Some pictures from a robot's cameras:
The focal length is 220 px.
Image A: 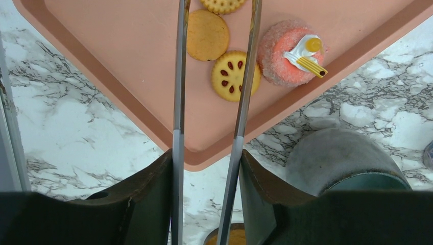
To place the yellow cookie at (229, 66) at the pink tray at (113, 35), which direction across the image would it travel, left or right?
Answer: Left
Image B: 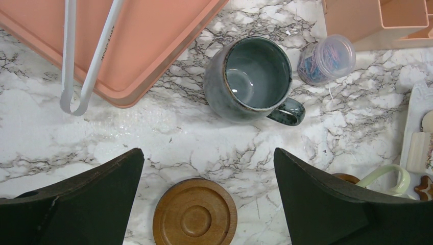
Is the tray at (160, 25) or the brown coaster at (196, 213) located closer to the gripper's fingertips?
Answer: The brown coaster
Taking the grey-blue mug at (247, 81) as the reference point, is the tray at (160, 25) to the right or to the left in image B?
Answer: Left
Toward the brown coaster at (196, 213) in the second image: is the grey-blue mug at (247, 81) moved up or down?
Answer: Down
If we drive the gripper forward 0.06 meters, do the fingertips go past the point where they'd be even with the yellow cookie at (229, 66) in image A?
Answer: Nope
